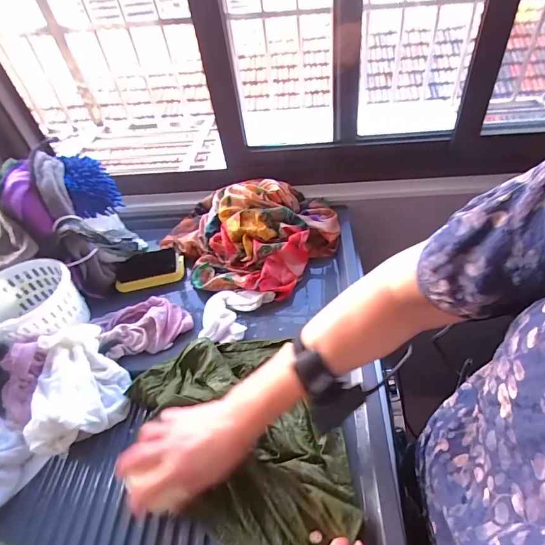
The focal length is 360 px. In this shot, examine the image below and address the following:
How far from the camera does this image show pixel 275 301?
59.3 centimetres

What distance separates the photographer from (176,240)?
2.351 ft

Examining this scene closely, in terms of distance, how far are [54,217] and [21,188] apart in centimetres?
6.3

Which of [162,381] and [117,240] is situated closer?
[162,381]

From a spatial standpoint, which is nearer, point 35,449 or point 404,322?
point 404,322

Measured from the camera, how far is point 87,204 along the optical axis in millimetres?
638

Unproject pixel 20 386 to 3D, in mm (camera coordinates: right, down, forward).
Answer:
(-325, 150, 486)

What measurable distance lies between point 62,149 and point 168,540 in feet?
5.630

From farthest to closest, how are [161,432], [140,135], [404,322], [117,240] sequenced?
[140,135]
[117,240]
[161,432]
[404,322]

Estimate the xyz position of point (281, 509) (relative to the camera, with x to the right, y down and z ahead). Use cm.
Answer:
(1.0, 26.0, 37.9)

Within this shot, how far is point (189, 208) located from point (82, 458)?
498 mm

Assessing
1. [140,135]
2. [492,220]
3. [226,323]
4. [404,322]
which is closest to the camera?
[492,220]

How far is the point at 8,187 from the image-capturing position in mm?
577

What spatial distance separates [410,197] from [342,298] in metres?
0.446

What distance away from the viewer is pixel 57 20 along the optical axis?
1.321 m

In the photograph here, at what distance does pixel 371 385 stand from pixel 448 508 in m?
0.128

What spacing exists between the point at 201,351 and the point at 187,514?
0.634ft

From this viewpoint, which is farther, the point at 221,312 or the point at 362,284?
the point at 221,312

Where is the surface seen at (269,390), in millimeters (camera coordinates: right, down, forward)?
(-2, 129, 385)

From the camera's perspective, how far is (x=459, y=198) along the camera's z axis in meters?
0.728

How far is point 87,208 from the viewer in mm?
638

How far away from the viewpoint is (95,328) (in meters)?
0.548

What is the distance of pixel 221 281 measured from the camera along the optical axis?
600 mm
